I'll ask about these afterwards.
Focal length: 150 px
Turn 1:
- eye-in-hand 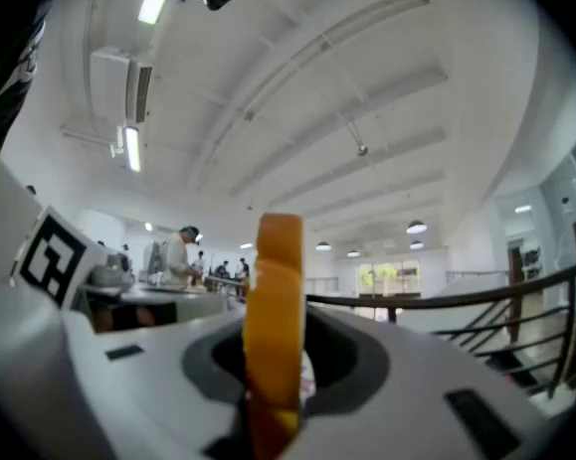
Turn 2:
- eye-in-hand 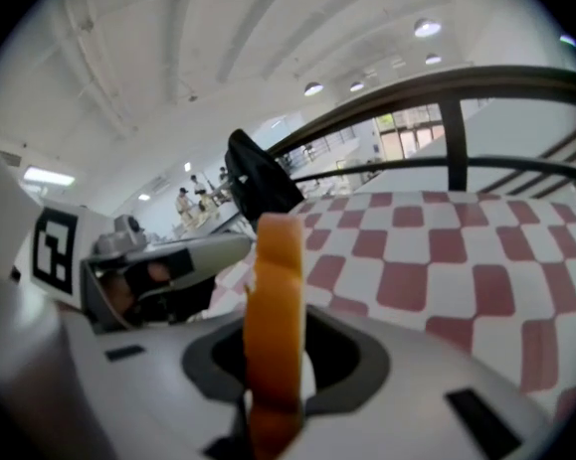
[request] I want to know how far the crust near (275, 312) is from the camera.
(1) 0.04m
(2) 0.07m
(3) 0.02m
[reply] 2
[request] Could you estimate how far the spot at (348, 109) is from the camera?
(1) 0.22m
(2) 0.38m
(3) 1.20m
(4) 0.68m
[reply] 2
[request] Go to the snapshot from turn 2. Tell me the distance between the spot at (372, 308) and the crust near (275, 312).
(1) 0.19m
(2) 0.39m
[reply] 1
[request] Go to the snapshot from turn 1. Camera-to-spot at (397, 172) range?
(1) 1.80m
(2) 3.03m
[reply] 2
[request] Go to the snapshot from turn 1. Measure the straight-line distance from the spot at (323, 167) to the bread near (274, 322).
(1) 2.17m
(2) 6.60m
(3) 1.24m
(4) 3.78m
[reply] 4
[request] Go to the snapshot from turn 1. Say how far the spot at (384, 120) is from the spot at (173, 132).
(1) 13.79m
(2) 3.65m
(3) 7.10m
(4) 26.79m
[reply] 2
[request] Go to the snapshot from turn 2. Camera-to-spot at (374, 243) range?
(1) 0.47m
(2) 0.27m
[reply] 2
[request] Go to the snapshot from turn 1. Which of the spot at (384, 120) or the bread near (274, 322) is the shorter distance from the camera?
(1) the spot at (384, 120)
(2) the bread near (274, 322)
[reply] 2
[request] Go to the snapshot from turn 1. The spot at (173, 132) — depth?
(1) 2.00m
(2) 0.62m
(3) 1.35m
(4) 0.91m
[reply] 1
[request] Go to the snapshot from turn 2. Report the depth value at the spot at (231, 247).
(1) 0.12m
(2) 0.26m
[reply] 1
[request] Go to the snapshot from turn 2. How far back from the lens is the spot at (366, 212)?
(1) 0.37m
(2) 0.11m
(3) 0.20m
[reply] 1
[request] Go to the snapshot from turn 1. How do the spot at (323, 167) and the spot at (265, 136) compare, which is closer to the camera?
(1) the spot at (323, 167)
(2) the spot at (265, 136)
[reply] 2
